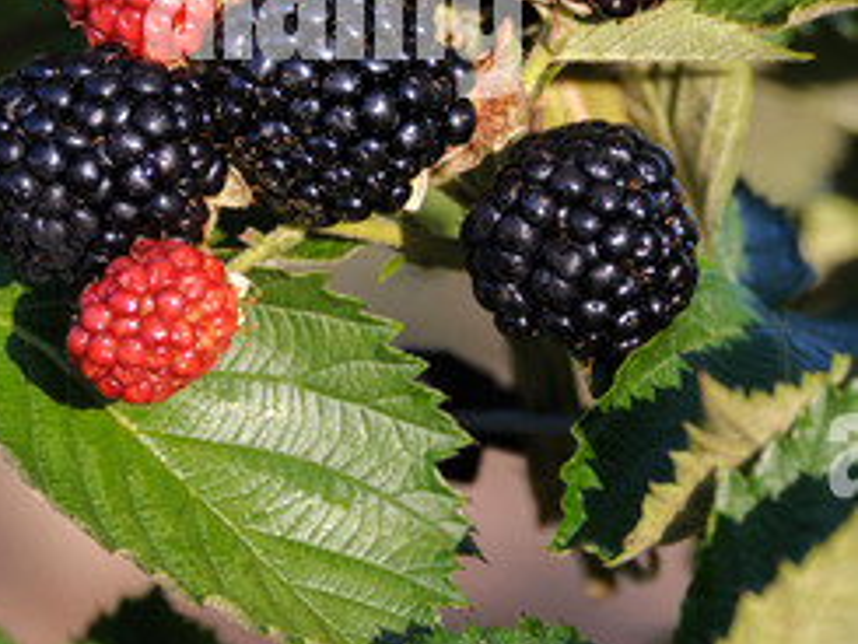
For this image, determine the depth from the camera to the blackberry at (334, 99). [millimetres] 228mm.
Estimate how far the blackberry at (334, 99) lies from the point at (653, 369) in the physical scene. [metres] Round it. 0.04m.
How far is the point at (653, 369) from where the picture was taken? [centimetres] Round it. 24cm.
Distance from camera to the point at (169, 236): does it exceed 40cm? No.
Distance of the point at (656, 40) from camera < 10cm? No.
